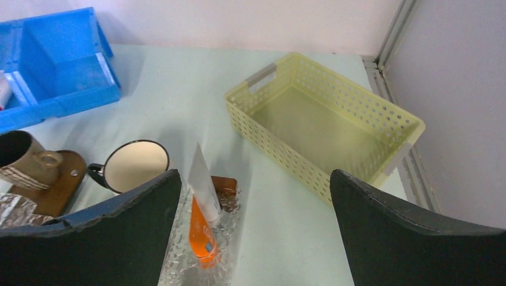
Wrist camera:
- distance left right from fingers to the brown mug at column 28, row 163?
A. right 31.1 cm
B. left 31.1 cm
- B.
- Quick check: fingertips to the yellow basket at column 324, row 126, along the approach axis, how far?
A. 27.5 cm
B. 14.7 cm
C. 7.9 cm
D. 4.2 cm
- A.
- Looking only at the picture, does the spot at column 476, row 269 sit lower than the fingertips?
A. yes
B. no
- A.
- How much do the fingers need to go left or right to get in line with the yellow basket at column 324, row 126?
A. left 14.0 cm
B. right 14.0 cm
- B.
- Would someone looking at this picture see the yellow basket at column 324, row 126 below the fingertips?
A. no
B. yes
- A.
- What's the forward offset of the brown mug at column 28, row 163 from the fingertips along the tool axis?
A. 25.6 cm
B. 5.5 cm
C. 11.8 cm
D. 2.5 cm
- C.
